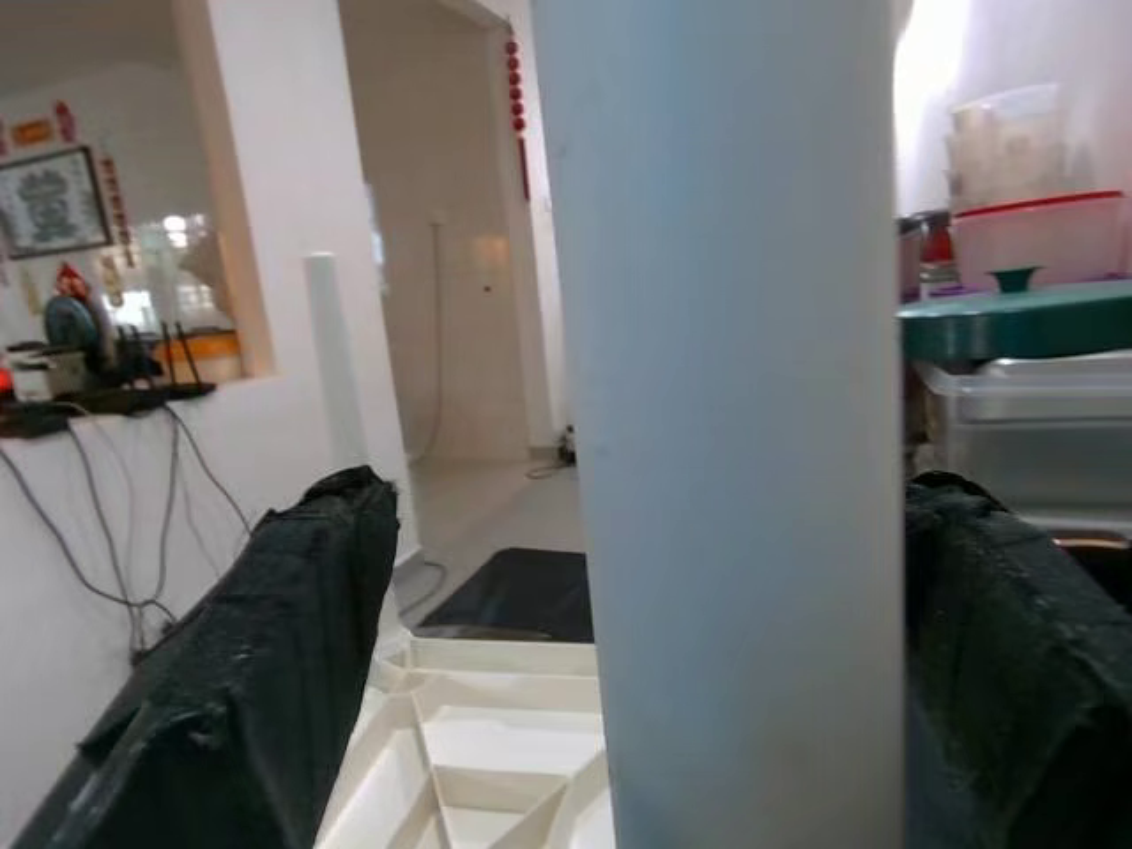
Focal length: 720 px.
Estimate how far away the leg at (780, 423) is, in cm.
7.4
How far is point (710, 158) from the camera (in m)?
0.064
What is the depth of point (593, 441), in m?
0.077
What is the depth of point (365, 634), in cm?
8.8
